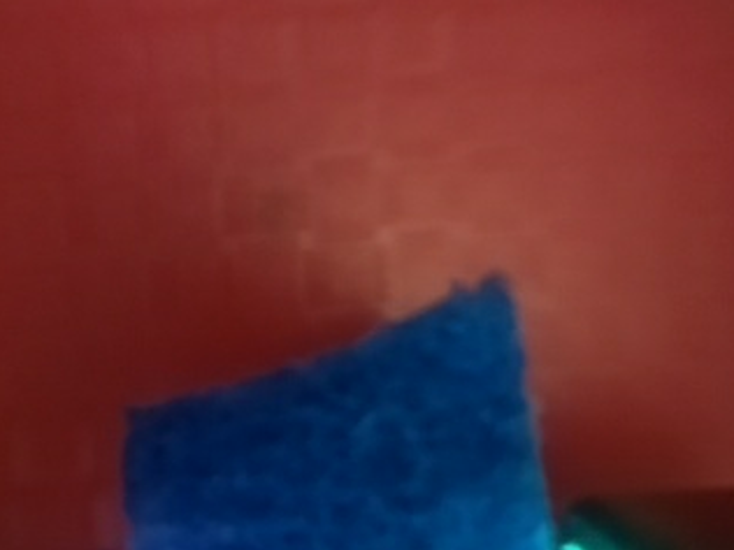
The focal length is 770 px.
Question: I'd like the distance from the camera to the spot at (330, 70). I need it in centimetres.
Answer: 9.1 cm

Question: How far do you reckon the spot at (133, 344) is from the spot at (326, 335) (centimetres)?
Answer: 2.2 cm

Question: Need depth of the spot at (133, 344) from the camera. I need it in centimetres.
Answer: 8.8 cm

Question: what depth is the spot at (326, 335) at
I need it in centimetres.
Answer: 8.9 cm

